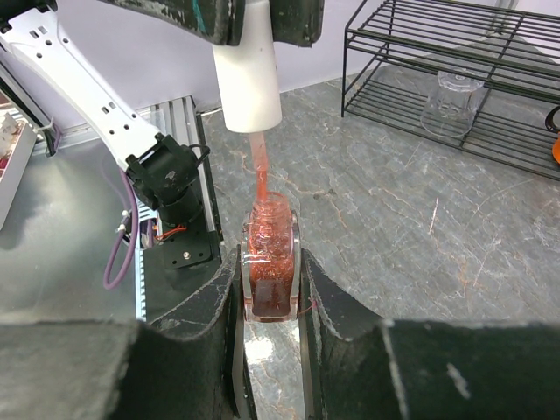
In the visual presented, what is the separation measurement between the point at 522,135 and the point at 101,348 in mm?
691

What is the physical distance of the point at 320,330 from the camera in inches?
3.63

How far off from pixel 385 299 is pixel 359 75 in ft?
1.409

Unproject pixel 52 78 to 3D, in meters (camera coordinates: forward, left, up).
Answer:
(0.383, 0.255, 0.150)

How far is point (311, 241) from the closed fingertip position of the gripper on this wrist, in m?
0.356

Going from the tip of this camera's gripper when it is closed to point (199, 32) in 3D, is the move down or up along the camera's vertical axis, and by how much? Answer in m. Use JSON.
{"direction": "up", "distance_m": 0.061}

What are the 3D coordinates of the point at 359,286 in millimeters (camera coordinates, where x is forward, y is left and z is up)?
(453, -107, -100)

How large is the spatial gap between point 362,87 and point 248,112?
0.649 meters

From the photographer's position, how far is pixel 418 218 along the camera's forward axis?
0.500 m

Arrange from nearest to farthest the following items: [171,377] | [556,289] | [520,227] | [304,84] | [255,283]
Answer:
[171,377] < [255,283] < [556,289] < [520,227] < [304,84]

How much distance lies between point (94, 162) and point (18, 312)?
0.294m

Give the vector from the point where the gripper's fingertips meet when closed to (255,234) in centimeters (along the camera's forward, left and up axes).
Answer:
(-3.4, 0.6, 1.3)

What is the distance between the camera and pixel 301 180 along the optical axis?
0.567 m

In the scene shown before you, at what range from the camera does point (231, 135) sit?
653 millimetres

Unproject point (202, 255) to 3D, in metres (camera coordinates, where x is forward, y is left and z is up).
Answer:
(0.500, 0.111, -0.065)

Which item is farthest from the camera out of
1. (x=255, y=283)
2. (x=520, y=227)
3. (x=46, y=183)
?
(x=46, y=183)

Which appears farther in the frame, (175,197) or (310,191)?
(310,191)

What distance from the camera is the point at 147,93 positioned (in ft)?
2.314

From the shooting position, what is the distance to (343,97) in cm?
61.0

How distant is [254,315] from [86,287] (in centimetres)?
47.4

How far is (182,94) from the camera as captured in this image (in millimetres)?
729

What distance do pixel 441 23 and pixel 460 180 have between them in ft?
1.393

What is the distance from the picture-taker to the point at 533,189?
1.656 ft

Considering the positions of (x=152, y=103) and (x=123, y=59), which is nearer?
(x=123, y=59)

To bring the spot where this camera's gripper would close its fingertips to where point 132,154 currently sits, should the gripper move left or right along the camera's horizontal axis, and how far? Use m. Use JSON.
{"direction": "left", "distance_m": 0.176}

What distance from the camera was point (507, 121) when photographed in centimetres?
58.5

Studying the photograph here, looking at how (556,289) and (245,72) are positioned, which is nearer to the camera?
(245,72)
